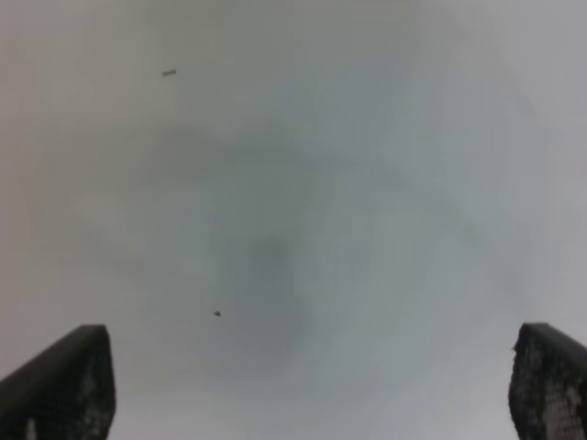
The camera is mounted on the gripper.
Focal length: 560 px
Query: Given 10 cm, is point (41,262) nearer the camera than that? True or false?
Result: False
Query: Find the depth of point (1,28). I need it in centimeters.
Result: Approx. 27 cm
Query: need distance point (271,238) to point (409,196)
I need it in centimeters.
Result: Approx. 7 cm
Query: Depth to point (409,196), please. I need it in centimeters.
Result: Approx. 26 cm
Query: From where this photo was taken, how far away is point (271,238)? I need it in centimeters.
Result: Approx. 26 cm
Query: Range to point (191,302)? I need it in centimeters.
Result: Approx. 25 cm
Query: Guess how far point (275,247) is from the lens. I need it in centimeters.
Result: Approx. 26 cm
